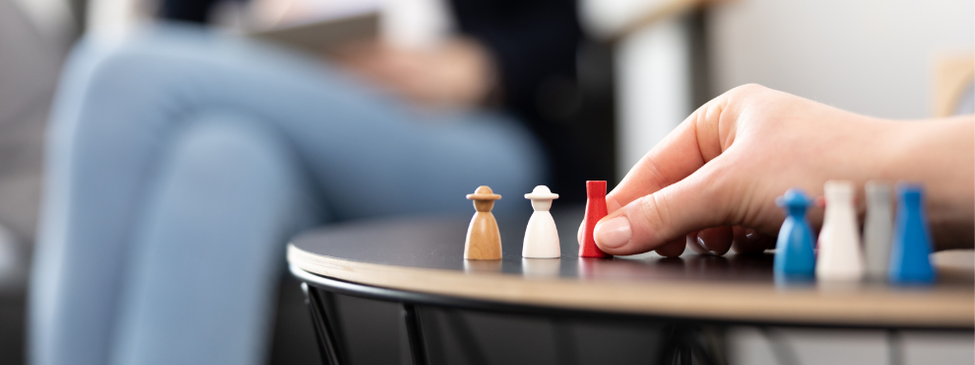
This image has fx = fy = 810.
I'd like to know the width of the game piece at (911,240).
1.8 cm
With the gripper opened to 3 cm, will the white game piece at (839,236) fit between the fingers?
Yes
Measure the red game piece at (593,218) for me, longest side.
5.0 cm
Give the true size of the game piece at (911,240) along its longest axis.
4.7 cm
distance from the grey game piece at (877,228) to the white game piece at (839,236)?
2.5 cm
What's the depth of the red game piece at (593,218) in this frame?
53.6 cm
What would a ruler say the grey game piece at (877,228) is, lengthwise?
4.8 cm
